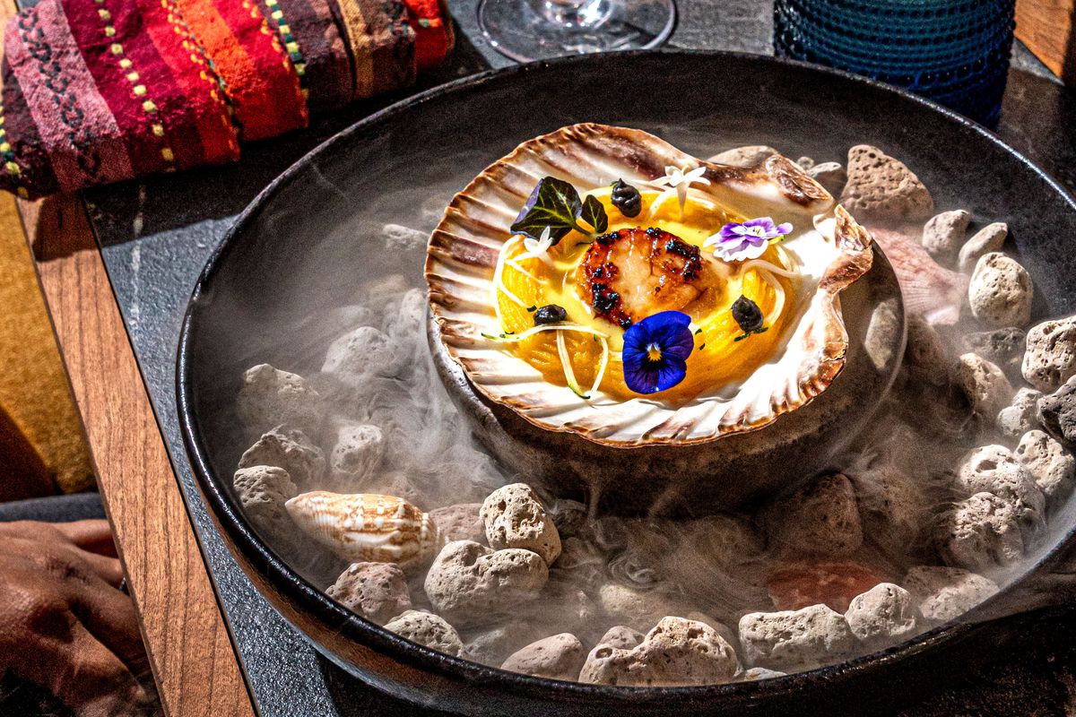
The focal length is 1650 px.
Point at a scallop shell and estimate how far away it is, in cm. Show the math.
Position in the image: (642, 162)
Edge pixels: (426, 269), (839, 301)
Span in pixels = sqrt((839 - 426)^2 + (301 - 269)^2) = 414 px
Real span: about 12.0 cm
Distance = focal length * real span / span in pixels = 1650 * 12.0 / 414 = 47.8 cm
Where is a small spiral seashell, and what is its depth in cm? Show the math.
Position in the image: (366, 526)
Edge pixels: (284, 505), (439, 542)
Span in pixels = sqrt((439 - 284)^2 + (542 - 505)^2) = 159 px
Real span: about 4.2 cm
Distance = focal length * real span / span in pixels = 1650 * 4.2 / 159 = 43.6 cm
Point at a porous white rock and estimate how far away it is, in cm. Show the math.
Position in the image: (665, 658)
Edge pixels: (582, 669), (733, 651)
Span in pixels = sqrt((733 - 582)^2 + (669 - 651)^2) = 152 px
Real span: about 3.8 cm
Distance = focal length * real span / span in pixels = 1650 * 3.8 / 152 = 41.2 cm
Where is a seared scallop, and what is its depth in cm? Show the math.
Position in the image: (646, 275)
Edge pixels: (576, 272), (721, 279)
Span in pixels = sqrt((721 - 576)^2 + (279 - 272)^2) = 145 px
Real span: about 4.2 cm
Distance = focal length * real span / span in pixels = 1650 * 4.2 / 145 = 47.8 cm
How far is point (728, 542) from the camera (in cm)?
44.4
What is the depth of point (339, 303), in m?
0.51
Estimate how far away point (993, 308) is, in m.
0.48
